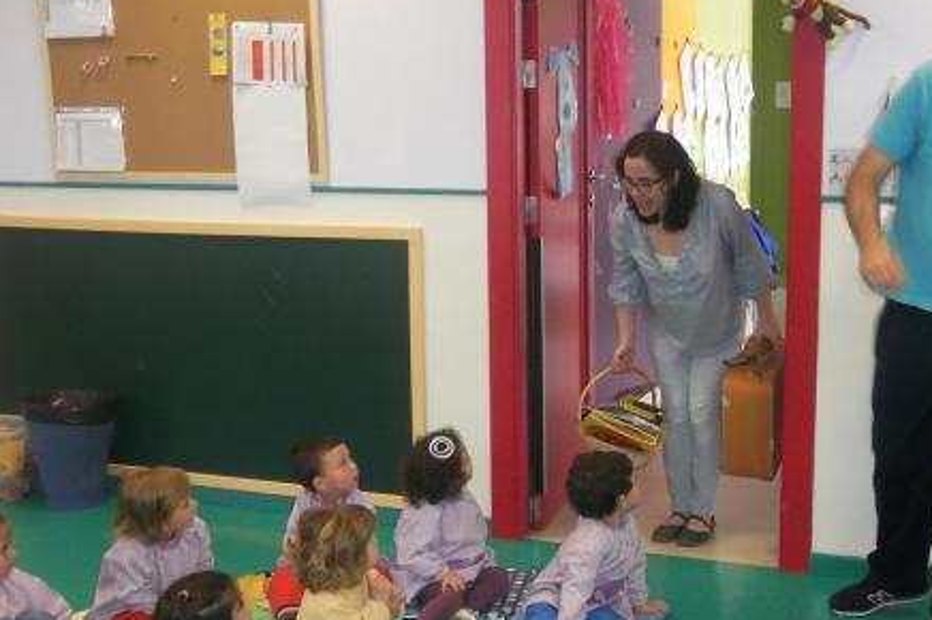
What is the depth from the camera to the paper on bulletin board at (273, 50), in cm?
419.5
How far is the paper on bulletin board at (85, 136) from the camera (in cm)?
452.3
